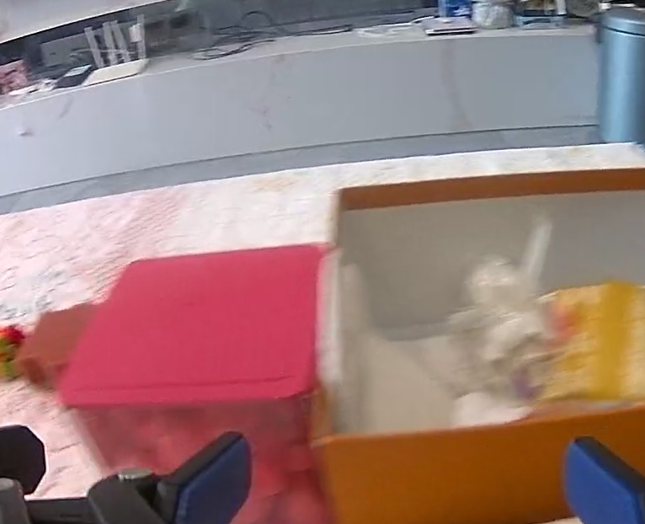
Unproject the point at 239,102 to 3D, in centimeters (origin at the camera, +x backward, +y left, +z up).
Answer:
(-180.7, 25.0, 46.7)

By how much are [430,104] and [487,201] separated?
1488 millimetres

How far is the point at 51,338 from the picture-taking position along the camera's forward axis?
0.444 meters

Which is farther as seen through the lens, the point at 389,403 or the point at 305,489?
the point at 389,403

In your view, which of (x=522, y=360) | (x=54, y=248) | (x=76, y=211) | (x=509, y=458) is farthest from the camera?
(x=76, y=211)

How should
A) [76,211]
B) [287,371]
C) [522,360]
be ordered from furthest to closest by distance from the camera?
[76,211] → [522,360] → [287,371]

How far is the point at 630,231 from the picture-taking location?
0.385m

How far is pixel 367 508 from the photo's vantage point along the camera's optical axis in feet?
0.760

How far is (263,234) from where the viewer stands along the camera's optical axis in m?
0.593

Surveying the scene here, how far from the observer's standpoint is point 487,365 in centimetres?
32.9

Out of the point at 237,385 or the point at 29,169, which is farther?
the point at 29,169

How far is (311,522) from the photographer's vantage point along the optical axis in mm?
285

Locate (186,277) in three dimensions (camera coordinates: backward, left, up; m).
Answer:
(-0.322, 0.071, -0.008)

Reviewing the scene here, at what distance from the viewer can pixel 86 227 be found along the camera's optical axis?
67.5 cm

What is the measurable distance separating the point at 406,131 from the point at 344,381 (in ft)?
5.450

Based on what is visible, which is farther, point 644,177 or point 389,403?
point 644,177

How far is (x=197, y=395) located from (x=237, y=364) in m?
0.022

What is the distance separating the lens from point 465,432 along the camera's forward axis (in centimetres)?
20.9

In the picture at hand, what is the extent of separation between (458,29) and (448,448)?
1.726 metres

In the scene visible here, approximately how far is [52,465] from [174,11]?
183.1 cm

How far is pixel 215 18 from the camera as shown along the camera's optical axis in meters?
1.932

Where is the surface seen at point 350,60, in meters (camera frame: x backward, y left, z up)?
(-1.733, -0.069, 0.574)

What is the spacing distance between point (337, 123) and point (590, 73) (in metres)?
0.772
